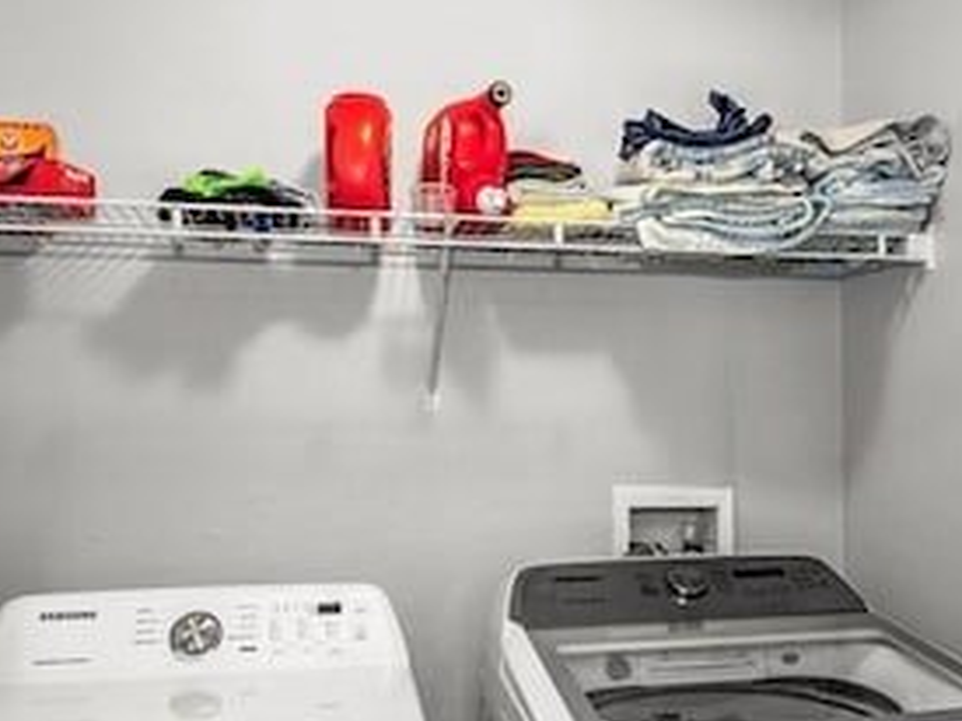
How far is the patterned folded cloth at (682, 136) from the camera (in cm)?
172.0
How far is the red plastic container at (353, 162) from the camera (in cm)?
155.6
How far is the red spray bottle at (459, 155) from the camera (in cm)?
157.6
